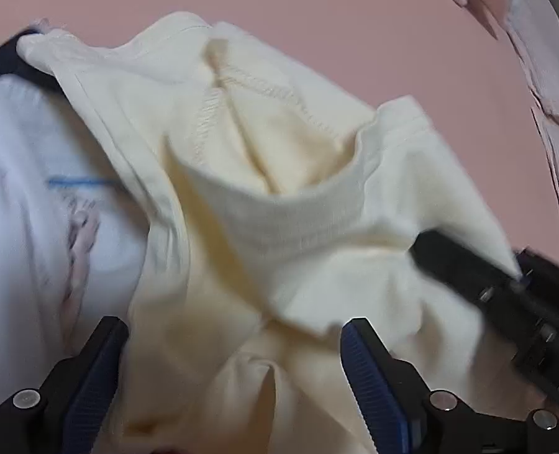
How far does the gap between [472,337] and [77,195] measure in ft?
0.53

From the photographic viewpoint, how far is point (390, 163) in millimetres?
140

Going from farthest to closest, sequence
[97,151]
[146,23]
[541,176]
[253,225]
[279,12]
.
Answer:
[541,176] → [279,12] → [146,23] → [97,151] → [253,225]

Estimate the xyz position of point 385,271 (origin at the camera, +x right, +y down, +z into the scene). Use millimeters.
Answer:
(40, 17, 141)

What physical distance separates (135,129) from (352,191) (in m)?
0.08

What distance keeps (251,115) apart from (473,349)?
0.399 feet

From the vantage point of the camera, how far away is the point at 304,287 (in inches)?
5.29

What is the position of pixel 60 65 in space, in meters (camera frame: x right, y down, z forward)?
(-0.080, -0.060, 0.116)

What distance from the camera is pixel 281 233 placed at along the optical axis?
121 millimetres

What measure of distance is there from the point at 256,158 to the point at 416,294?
0.256 ft

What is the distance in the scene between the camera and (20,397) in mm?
64

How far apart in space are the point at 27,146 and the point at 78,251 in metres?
0.04

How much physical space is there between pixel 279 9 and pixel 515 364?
0.29 m

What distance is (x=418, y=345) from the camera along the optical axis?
136 mm

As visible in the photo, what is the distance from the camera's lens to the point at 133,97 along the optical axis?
0.12m

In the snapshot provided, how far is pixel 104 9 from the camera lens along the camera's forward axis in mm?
201

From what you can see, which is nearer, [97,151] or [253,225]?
[253,225]

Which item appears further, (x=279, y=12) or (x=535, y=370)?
(x=279, y=12)

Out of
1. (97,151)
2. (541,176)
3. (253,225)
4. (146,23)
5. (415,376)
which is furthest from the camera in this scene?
(541,176)

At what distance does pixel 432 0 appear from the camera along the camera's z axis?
0.46 m

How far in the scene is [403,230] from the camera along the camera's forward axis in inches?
5.58

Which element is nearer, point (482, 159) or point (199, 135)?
point (199, 135)

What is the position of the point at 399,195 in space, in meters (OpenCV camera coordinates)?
(0.046, -0.012, 0.141)
